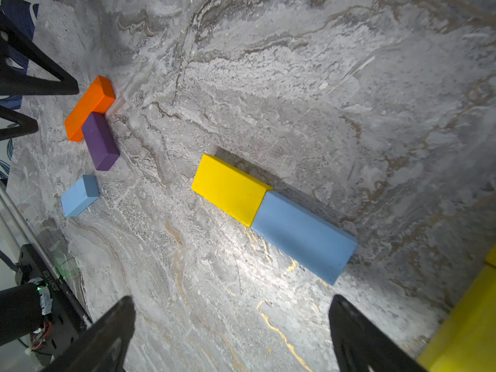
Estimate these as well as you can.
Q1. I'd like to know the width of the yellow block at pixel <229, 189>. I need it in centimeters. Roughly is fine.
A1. 3cm

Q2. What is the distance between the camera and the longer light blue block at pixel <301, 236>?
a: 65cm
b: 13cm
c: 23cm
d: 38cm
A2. b: 13cm

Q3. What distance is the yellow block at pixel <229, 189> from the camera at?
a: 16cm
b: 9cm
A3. a: 16cm

